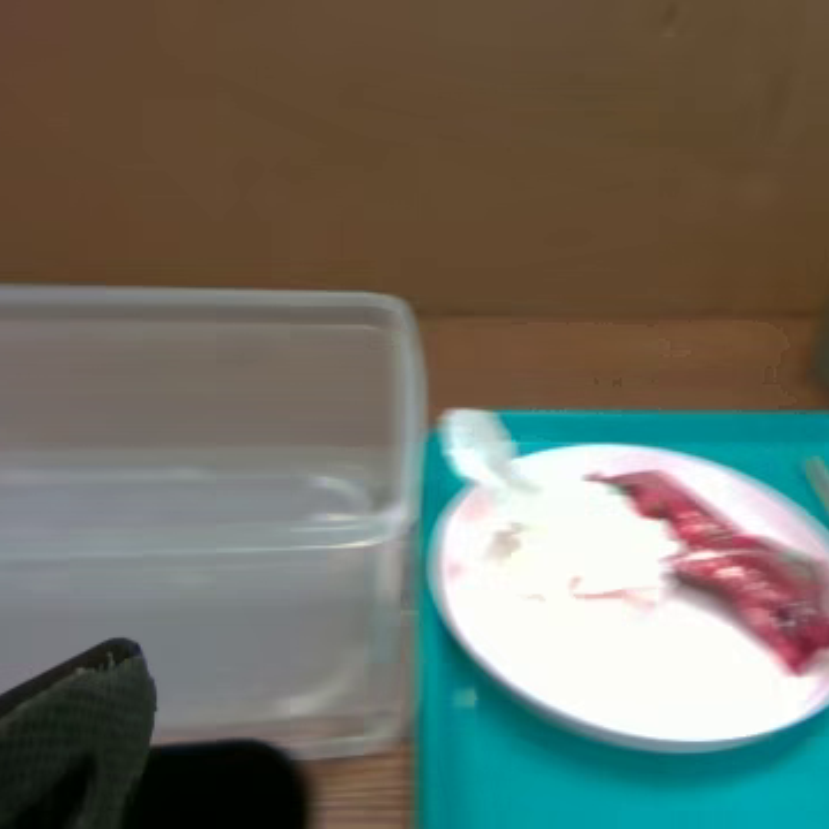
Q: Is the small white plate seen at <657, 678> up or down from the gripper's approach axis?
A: It's down in the gripper's frame.
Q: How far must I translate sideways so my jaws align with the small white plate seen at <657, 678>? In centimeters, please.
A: Looks like 5.8cm to the right.
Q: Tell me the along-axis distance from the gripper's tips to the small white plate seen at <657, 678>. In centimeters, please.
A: Something like 15.2cm.
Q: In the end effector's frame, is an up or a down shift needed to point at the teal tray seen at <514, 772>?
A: It's down.
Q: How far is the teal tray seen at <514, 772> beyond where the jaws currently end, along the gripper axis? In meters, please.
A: I'd say 0.111m.
